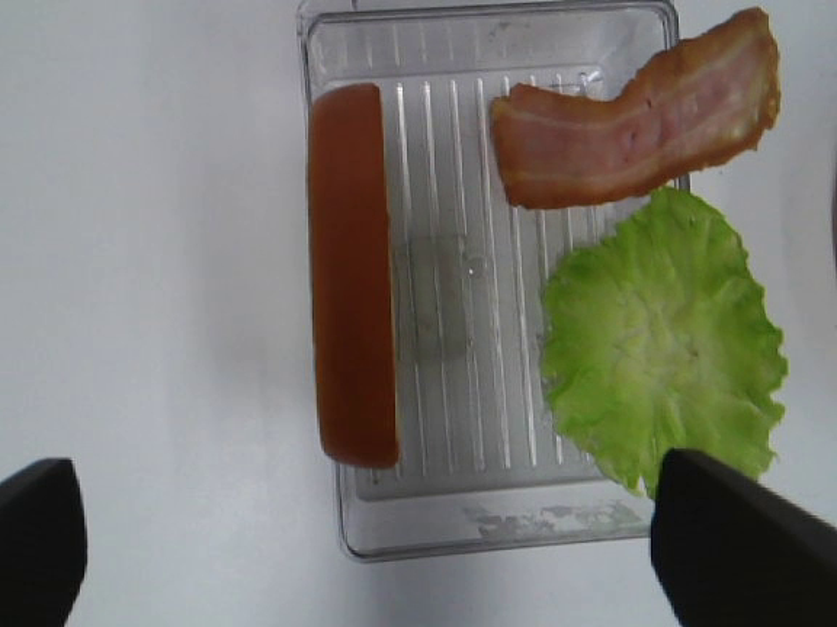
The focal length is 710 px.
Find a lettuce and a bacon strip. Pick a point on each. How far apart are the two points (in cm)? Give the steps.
Lettuce: pixel (664, 359), depth ≈ 27.0 cm
Bacon strip: pixel (699, 105), depth ≈ 24.0 cm
Difference across the image ≈ 8.6 cm
Depth difference = 27.0 − 24.0 = 3.0 cm
Straight-line distance = √(difference across the image² + depth difference²) = √(8.6² + 3.0²) = 9.1 cm
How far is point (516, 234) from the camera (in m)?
0.30
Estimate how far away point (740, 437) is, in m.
0.23
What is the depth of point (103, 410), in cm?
28.9
